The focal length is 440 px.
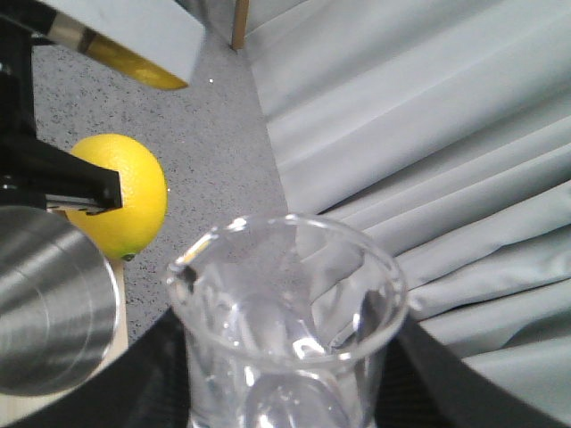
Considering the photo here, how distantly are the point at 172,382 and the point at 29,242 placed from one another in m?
0.065

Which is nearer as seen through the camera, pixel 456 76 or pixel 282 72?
pixel 456 76

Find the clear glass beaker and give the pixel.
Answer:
[285, 322]

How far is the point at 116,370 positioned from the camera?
78 mm

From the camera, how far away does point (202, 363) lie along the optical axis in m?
0.085

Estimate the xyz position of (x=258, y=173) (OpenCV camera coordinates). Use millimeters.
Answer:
(-44, -45, 632)

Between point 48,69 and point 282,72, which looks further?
point 282,72

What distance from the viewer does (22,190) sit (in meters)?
0.153

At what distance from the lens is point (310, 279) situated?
0.389ft

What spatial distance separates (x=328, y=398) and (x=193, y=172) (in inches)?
16.63

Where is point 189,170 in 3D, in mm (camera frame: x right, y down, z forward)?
(-110, -37, 485)

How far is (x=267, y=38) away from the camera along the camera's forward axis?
2.506ft

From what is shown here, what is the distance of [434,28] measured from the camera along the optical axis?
2.137ft

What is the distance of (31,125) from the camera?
15.4cm

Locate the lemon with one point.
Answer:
[124, 193]

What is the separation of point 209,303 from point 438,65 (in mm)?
616

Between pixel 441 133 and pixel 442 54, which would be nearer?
pixel 441 133

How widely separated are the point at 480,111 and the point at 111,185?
500 mm

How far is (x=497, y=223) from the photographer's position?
1.651ft
